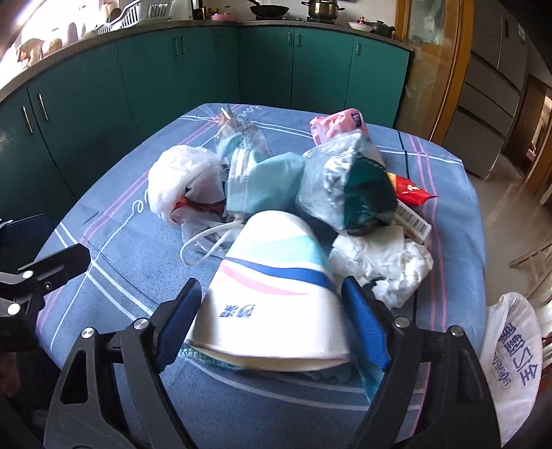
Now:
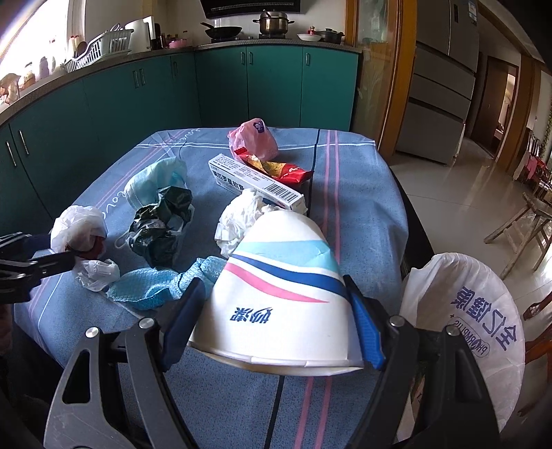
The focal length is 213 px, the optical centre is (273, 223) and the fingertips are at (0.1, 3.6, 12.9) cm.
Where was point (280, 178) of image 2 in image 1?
[398, 194]
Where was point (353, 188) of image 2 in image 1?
[449, 212]
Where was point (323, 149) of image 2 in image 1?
[414, 158]
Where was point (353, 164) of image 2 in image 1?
[446, 184]
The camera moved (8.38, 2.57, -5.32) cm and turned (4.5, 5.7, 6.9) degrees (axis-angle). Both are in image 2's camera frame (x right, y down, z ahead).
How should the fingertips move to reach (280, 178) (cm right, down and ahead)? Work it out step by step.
In image 1: (398, 194)
Lens distortion: too large to triangulate
Estimated depth ≈ 23.0 cm
Right of the camera = (x − centre x) × depth / focal length = (280 − 273) × 23.0 / 213 = 0.8 cm
Down from the camera = (y − centre y) × depth / focal length = (178 − 223) × 23.0 / 213 = -4.9 cm
Offset = (right, down, depth) − fingertips = (0.8, -4.9, 23.0) − (0.1, 3.6, 12.9) = (0.7, -8.5, 10.1) cm
Would the fingertips close on that exact spot? no
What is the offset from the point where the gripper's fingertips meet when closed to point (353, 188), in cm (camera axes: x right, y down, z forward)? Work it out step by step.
In image 1: (449, 212)
Lens distortion: too large to triangulate
Estimated depth ≈ 26.5 cm
Right of the camera ≈ 10.6 cm
Down from the camera ≈ -4.7 cm
Offset = (right, down, depth) − fingertips = (10.6, -4.7, 26.5) − (0.1, 3.6, 12.9) = (10.5, -8.3, 13.6) cm
Would the fingertips close on that exact spot? no
